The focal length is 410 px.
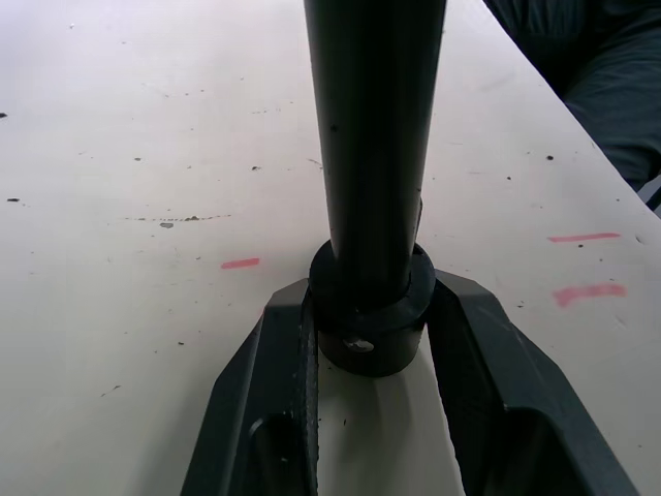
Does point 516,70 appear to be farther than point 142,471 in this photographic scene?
Yes

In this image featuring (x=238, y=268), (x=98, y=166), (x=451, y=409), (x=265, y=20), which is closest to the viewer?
(x=451, y=409)

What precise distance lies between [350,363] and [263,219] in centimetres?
6.0

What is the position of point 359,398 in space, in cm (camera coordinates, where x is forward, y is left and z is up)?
(9.7, -0.7, -3.6)

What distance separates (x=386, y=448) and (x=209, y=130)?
0.445 ft

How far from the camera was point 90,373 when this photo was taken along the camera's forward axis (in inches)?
4.01

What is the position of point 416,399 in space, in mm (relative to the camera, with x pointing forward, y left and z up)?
(96, -20, -36)

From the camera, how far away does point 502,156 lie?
15.6cm

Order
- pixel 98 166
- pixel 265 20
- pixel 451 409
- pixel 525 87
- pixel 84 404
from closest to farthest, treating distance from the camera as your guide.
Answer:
pixel 451 409, pixel 84 404, pixel 98 166, pixel 525 87, pixel 265 20

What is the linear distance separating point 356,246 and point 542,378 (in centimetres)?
3.6

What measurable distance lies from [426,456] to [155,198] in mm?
116

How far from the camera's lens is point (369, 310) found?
81mm

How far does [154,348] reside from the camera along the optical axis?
0.106 m

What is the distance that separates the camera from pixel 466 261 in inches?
4.86

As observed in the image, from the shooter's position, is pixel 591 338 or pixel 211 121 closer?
pixel 591 338

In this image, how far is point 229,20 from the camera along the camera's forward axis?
0.753 feet

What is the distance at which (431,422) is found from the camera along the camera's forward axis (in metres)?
0.093

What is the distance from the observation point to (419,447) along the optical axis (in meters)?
0.089

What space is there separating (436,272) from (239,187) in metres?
0.082

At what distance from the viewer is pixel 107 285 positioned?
119 millimetres

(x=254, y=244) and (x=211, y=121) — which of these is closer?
(x=254, y=244)

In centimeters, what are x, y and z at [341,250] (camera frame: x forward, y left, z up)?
(7.5, -0.2, -0.1)

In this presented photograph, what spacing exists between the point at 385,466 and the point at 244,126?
13.6cm
